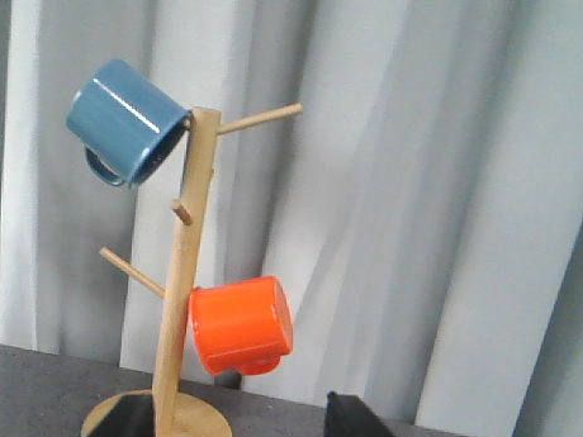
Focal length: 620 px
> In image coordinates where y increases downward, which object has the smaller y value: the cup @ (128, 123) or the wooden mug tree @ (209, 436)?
the cup
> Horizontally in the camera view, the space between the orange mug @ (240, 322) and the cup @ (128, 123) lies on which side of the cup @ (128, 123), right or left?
right
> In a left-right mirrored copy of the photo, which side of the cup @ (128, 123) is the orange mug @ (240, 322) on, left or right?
left
